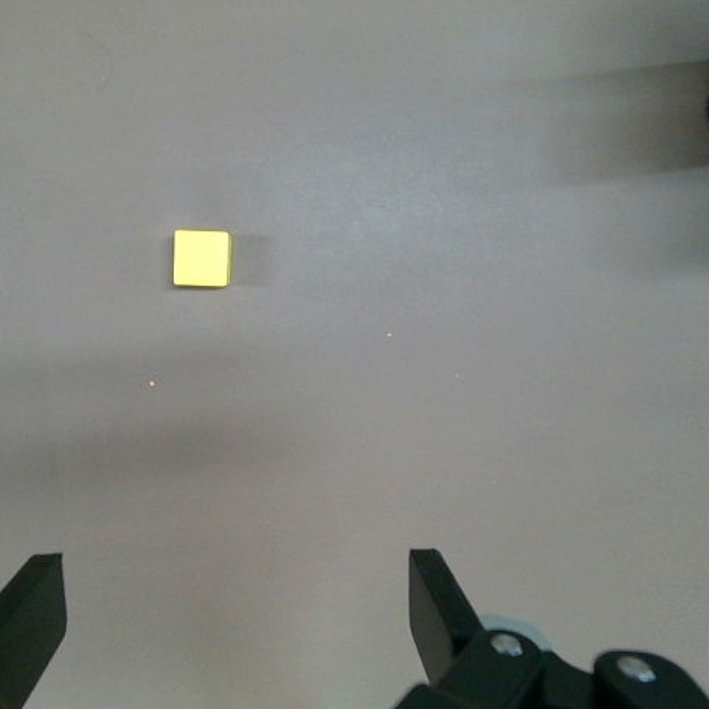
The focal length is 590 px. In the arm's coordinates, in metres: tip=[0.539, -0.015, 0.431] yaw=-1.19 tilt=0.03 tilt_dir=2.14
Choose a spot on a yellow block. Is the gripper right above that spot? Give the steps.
Yellow block: pixel (203, 251)
Spot straight below the gripper: (272, 355)
Gap right in the picture ≈ -0.063 m
Gap up in the picture ≈ 0.104 m
Picture right, in the arm's axes = (cos(yaw), sin(yaw)) = (cos(-1.19), sin(-1.19)) = (0.372, -0.928)
Picture up, in the arm's axes = (-sin(yaw), cos(yaw)) = (0.928, 0.372)
Move = gap right × picture right + gap up × picture up = -0.063 × (0.372, -0.928) + 0.104 × (0.928, 0.372) = (0.073, 0.097) m
New position = tip + move = (0.539, -0.015) + (0.073, 0.097) = (0.612, 0.082) m
Length of the move = √(0.073² + 0.097²) = 0.121 m
Lined up (within 0.02 m)? 0.121 ≥ 0.02, so no
